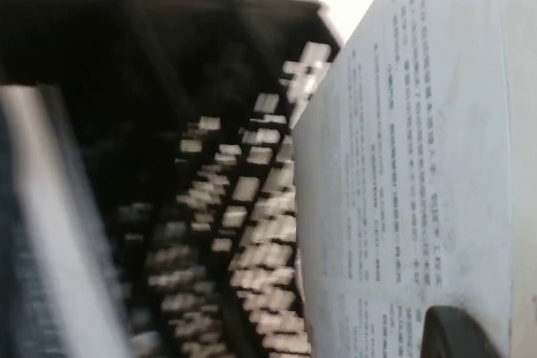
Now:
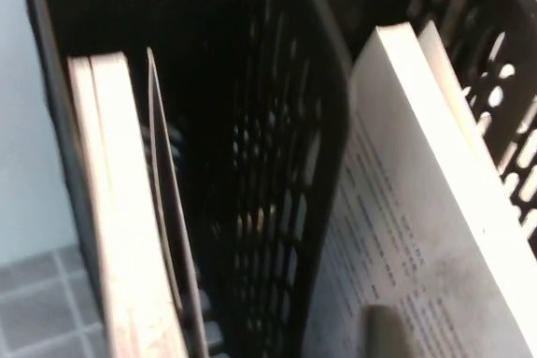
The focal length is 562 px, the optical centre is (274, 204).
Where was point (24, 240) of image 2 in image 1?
out of view
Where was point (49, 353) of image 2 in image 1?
out of view
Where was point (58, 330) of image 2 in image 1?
out of view
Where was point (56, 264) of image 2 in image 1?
out of view
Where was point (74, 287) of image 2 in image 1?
out of view
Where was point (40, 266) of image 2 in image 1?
out of view
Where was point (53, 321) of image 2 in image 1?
out of view
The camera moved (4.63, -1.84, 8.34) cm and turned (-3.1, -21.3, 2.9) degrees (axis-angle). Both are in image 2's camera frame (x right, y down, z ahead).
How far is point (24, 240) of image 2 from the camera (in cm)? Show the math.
In image 1: out of view, so can't triangulate
Depth ≈ 37.2 cm
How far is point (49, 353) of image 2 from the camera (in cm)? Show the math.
In image 1: out of view, so can't triangulate
Depth ≈ 41.1 cm
